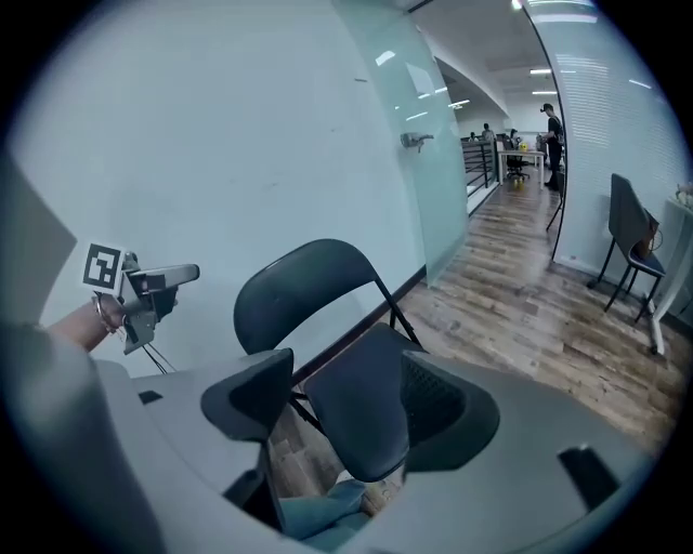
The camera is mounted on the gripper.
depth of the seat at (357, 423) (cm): 37
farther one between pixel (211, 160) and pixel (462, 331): pixel (462, 331)
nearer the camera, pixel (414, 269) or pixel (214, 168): pixel (214, 168)
